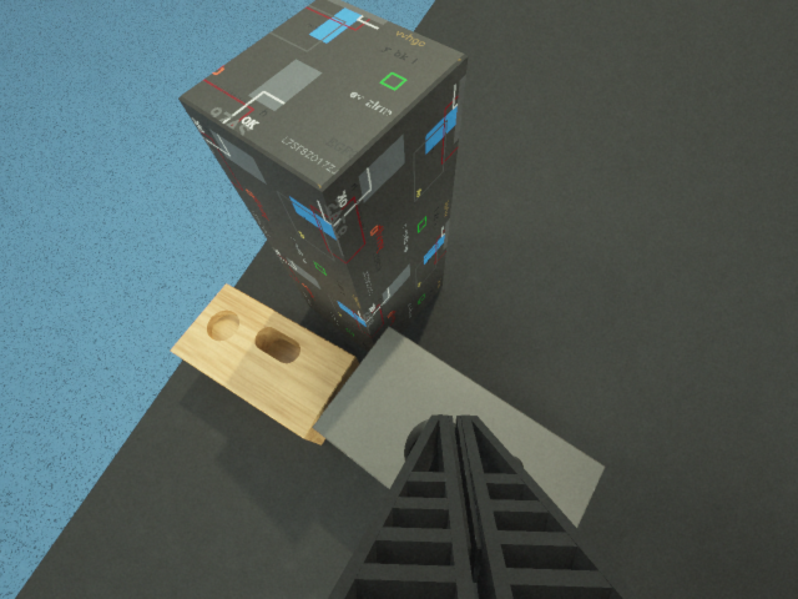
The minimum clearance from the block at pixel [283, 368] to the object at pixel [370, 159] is 1 cm.
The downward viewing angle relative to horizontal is 65 degrees.
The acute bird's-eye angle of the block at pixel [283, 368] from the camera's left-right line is 30 degrees.
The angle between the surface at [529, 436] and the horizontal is 0 degrees.
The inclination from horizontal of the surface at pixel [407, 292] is 90 degrees.
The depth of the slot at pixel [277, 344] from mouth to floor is 2 cm.
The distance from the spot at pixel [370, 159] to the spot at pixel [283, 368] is 12 cm.
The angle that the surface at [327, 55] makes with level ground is 0 degrees.
